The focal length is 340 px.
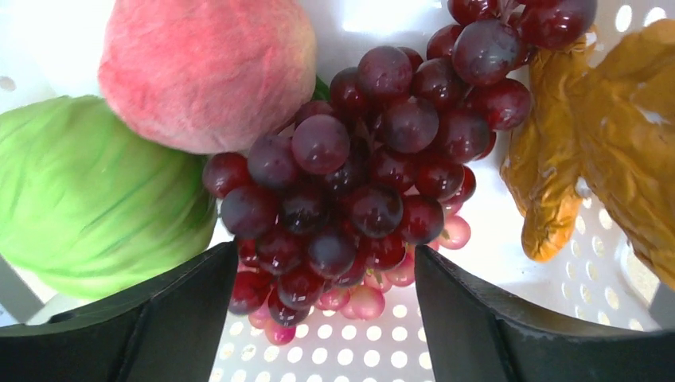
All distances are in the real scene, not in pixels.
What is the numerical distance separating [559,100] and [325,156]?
0.278 ft

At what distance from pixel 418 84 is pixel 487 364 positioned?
0.300 feet

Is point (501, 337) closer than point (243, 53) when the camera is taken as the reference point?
Yes

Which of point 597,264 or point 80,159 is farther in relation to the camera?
point 597,264

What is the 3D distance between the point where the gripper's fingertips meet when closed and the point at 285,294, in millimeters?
25

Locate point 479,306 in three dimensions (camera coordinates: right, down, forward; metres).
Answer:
(0.032, 0.027, 0.080)

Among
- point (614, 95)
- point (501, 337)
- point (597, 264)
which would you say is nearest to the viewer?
point (501, 337)

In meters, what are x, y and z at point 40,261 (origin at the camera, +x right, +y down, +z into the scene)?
(-0.119, 0.027, 0.135)

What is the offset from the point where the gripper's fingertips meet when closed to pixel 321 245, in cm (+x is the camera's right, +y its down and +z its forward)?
(0.0, -0.4, -1.8)

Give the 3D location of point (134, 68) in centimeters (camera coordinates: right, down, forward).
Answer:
(-6.3, -3.8, 10.3)

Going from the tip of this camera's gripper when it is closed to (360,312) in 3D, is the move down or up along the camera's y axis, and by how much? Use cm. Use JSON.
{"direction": "down", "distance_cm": 4.0}

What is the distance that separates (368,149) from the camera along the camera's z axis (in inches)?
5.29

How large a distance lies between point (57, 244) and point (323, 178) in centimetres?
10.5

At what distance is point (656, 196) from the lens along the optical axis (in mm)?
83

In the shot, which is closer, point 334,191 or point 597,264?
point 334,191

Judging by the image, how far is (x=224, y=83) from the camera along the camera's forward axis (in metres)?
0.11

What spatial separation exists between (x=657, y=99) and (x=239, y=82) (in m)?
0.11

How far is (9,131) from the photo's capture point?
0.13m

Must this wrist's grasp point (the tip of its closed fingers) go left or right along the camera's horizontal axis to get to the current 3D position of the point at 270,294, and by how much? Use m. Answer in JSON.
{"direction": "left", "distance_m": 0.026}

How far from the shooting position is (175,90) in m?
0.11

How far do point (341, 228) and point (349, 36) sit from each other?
8.6 centimetres

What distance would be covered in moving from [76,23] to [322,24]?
125 millimetres

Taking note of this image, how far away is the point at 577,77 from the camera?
0.369 ft

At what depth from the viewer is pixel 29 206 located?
124 millimetres

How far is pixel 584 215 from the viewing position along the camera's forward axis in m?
0.16

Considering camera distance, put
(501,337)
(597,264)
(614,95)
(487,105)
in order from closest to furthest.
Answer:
(501,337)
(614,95)
(487,105)
(597,264)

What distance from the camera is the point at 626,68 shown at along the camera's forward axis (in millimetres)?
91
